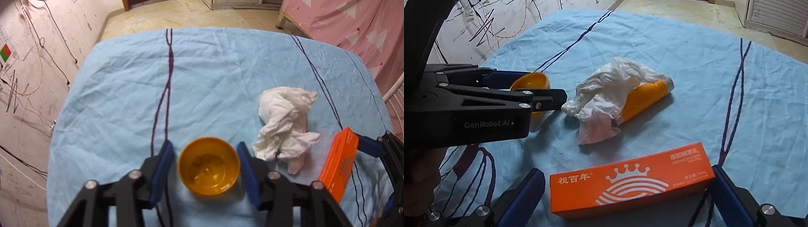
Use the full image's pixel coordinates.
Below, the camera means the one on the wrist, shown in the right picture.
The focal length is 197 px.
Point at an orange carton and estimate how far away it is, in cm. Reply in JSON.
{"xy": [631, 184], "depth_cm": 9.7}
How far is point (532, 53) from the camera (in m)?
0.244
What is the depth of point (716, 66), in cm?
17.9
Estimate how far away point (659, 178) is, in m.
0.098
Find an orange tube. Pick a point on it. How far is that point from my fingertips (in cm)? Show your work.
Where the fingertips would meet: pixel (625, 168), depth ≈ 12.9 cm
Orange tube: pixel (646, 97), depth ≈ 14.8 cm
Forward = object depth - fingertip depth = 14.8 - 12.9 = 1.9 cm
Right of the fingertips ≈ 1.5 cm
Down from the fingertips ≈ -4.9 cm
Total distance = √(forward² + right² + down²) = √(1.9² + 1.5² + (-4.9)²) = 5.5 cm
